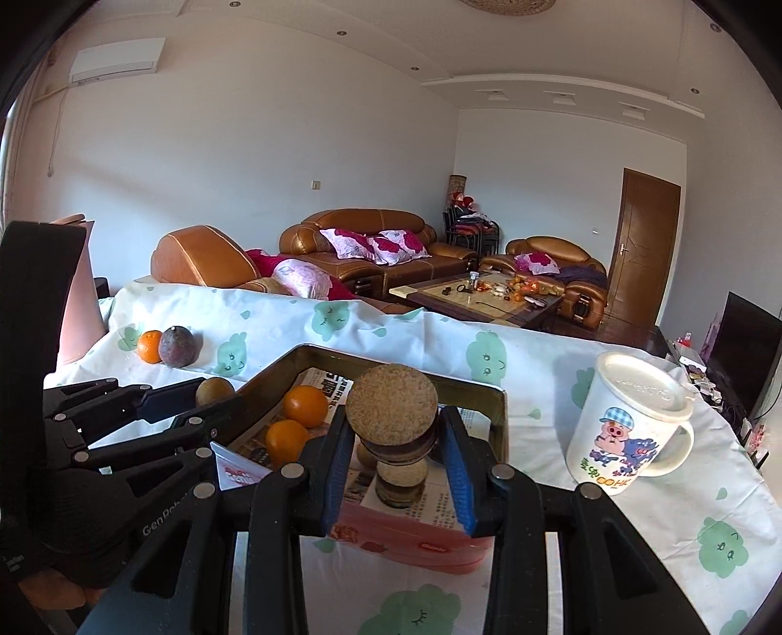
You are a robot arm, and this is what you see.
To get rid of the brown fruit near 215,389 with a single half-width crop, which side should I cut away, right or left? left
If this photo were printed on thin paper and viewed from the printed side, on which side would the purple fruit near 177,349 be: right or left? left
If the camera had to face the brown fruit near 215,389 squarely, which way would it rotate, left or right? left
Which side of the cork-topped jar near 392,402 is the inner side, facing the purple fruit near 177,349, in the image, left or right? left
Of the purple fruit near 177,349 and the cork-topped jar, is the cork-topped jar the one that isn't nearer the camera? no
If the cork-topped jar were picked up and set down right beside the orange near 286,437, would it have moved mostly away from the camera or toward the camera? away from the camera
